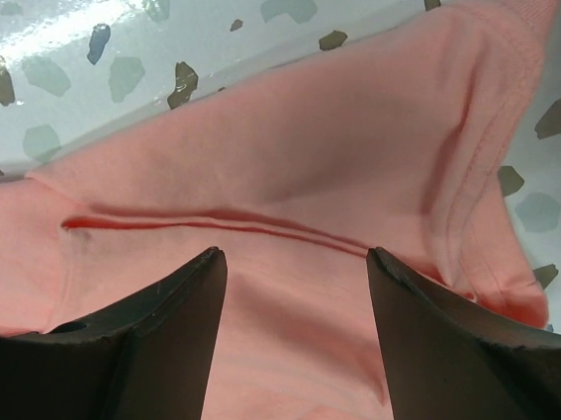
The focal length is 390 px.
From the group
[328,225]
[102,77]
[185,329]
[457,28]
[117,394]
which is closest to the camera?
[117,394]

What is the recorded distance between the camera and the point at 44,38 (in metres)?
0.149

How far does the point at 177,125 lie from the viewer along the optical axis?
0.157 m

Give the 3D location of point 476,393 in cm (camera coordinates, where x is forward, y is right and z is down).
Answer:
(5.8, 3.0, 2.9)

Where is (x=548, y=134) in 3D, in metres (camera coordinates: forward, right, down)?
(0.152, 0.110, -0.031)

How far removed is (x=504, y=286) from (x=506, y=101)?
3.65 inches

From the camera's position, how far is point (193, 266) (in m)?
0.120

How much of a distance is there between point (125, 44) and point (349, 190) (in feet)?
0.346

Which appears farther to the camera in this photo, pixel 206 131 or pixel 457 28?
pixel 206 131

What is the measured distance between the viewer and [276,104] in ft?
0.494

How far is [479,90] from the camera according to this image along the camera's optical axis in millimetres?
141

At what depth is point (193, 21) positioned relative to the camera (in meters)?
0.142

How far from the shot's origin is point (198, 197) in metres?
0.173

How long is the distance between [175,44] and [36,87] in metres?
0.061

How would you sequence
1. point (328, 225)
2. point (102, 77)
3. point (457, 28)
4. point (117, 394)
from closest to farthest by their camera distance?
point (117, 394), point (457, 28), point (102, 77), point (328, 225)

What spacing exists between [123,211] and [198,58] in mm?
75

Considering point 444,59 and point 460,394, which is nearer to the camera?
point 460,394

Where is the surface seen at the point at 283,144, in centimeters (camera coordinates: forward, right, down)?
(15.8, 0.1, -2.6)

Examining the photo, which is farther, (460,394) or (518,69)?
(518,69)

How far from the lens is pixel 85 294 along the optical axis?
199mm

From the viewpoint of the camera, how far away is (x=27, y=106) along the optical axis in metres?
0.163

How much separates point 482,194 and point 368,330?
88 mm

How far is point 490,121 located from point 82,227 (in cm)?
17.8
